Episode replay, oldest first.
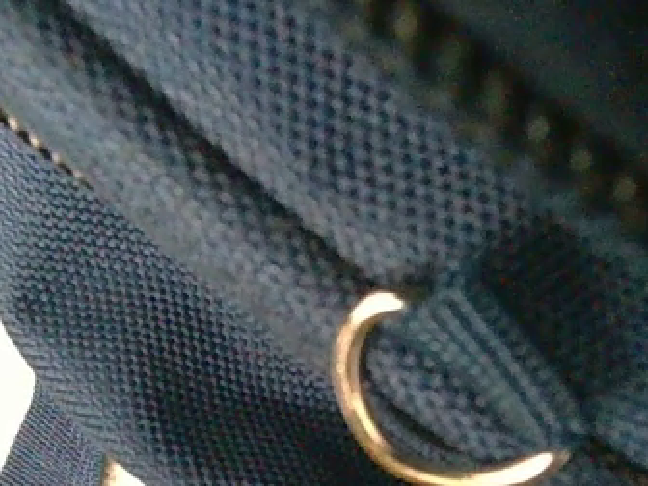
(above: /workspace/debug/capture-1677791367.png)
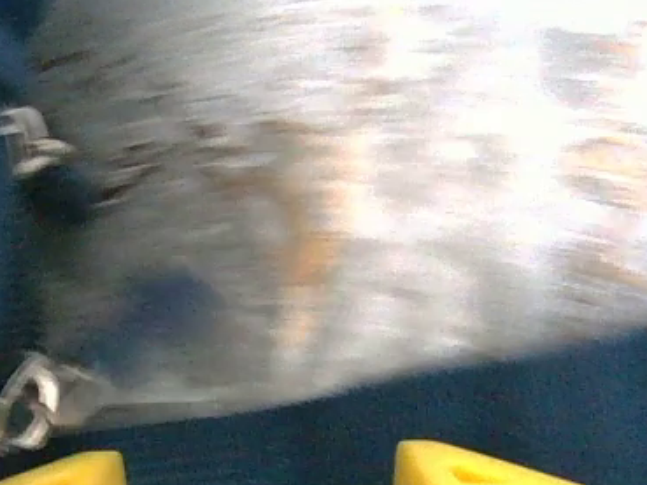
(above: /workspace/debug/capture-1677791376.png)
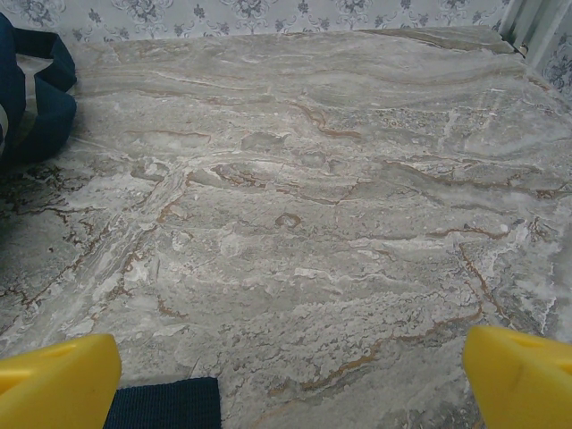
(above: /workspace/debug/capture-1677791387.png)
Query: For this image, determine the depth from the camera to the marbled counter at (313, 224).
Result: It's roughly 204 mm from the lens.
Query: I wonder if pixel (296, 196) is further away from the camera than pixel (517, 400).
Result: Yes.
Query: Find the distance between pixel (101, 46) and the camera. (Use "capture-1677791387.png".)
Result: I'd say 369 mm.
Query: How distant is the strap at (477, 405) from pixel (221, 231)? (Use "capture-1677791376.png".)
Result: Straight line: 51 mm.
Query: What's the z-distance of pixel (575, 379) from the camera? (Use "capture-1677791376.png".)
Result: 105 mm, roughly.
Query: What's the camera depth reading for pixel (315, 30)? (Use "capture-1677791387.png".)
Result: About 403 mm.
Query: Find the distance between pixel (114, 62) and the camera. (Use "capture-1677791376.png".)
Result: The camera is 129 mm from pixel (114, 62).
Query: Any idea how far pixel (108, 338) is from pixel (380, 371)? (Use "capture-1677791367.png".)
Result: Estimated: 32 mm.
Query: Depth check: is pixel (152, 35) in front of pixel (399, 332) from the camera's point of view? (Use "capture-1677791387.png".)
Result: No.
